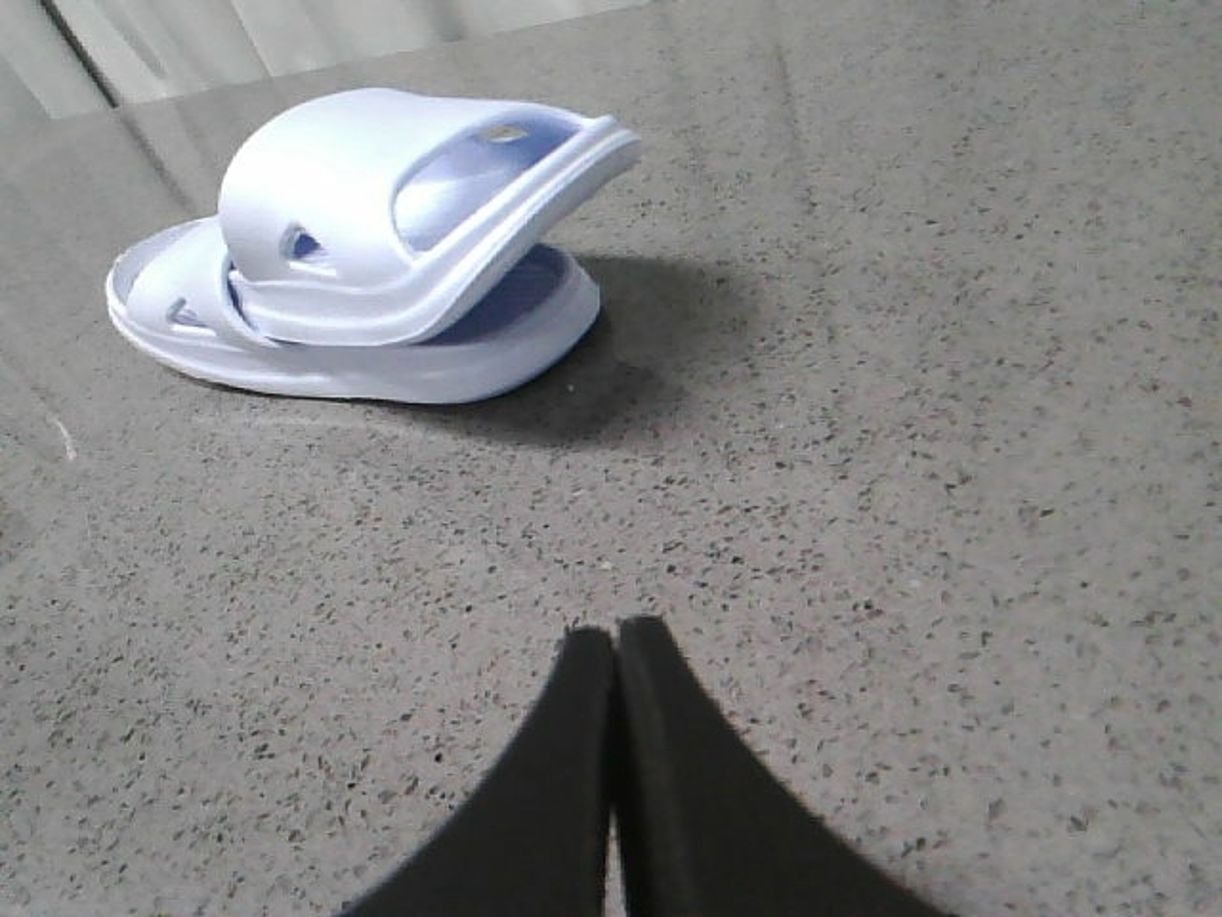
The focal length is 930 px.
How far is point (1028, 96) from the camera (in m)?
0.362
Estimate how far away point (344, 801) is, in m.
0.222
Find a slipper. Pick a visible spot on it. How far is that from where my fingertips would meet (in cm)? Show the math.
Where the fingertips would meet: pixel (623, 692), depth ~ 11.7 cm
Slipper: pixel (371, 262), depth ~ 26.4 cm
Forward = object depth - fingertip depth = 26.4 - 11.7 = 14.7 cm
Right of the fingertips ~ -7.0 cm
Down from the fingertips ~ -8.1 cm
Straight-line distance = sqrt(forward**2 + right**2 + down**2) = sqrt(14.7**2 + (-7.0)**2 + (-8.1)**2) = 18.2 cm
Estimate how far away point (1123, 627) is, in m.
0.191
